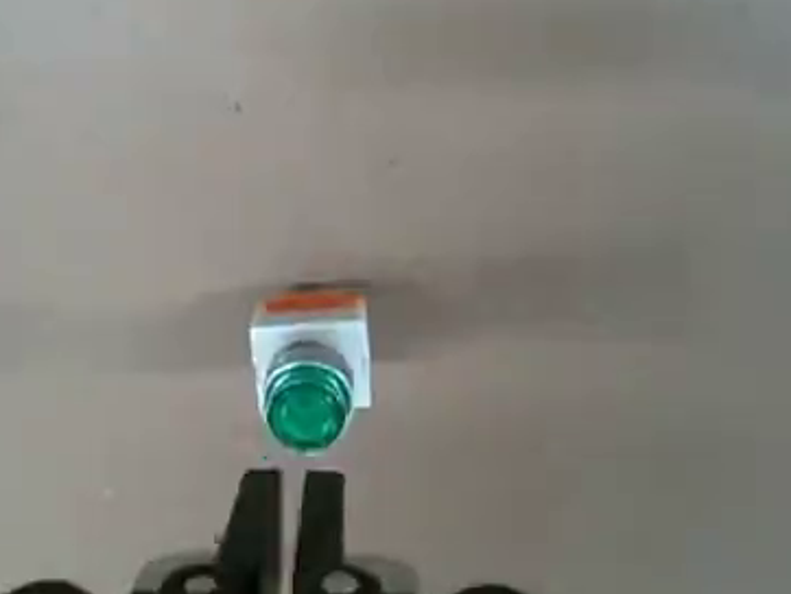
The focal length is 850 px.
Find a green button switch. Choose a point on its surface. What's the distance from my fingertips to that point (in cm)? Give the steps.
Where the fingertips would meet: at (295, 516), depth ≈ 15.6 cm
Green button switch: at (304, 391), depth ≈ 24.3 cm
Ahead = object depth - fingertip depth = 24.3 - 15.6 = 8.7 cm
Right of the fingertips ≈ -0.2 cm
Down from the fingertips ≈ -0.8 cm
Straight-line distance = √(ahead² + right² + down²) = √(8.7² + (-0.2)² + (-0.8)²) = 8.7 cm
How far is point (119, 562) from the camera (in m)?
0.34
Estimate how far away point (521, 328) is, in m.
0.32
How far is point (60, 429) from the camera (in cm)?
32.8
